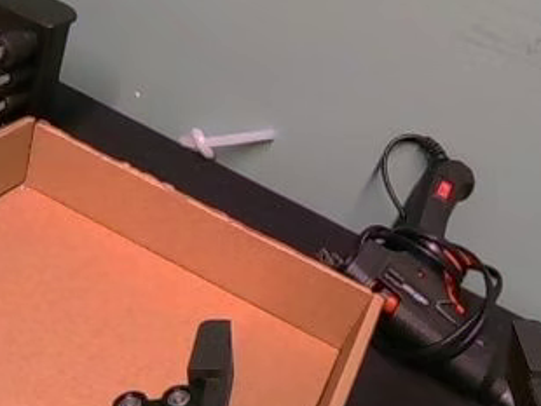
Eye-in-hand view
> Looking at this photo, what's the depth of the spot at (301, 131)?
435 mm
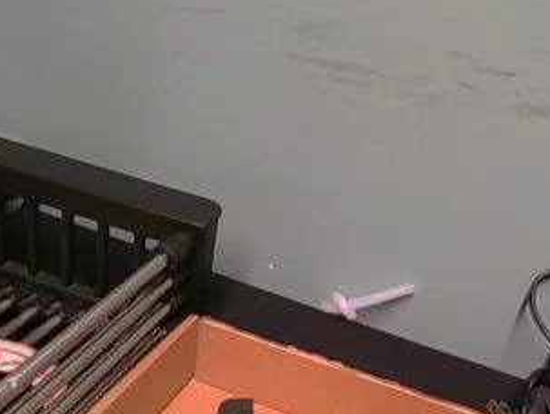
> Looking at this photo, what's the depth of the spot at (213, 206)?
399 mm
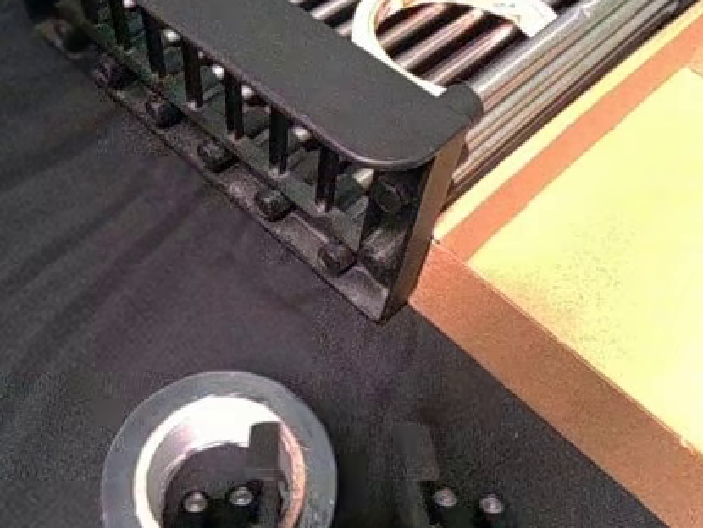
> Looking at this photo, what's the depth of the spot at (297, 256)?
238 mm
